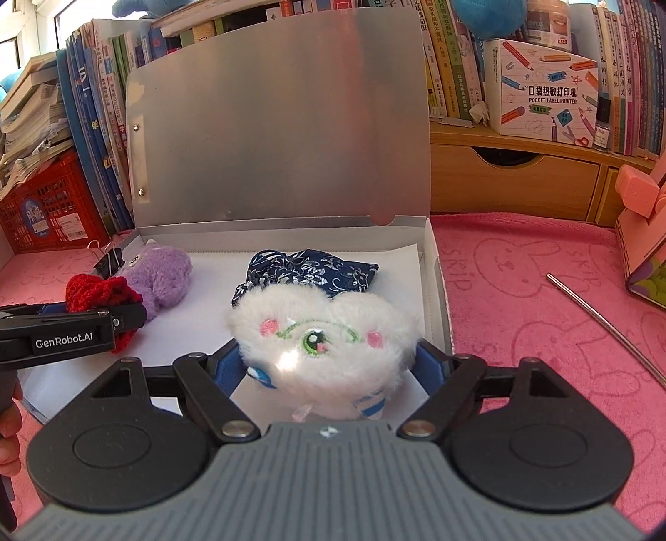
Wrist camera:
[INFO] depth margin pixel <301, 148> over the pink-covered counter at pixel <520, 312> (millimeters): 60
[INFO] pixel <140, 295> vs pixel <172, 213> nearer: pixel <140, 295>
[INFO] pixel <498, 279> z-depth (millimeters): 219
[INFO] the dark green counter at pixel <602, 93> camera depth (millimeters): Can't see any dark green counter.
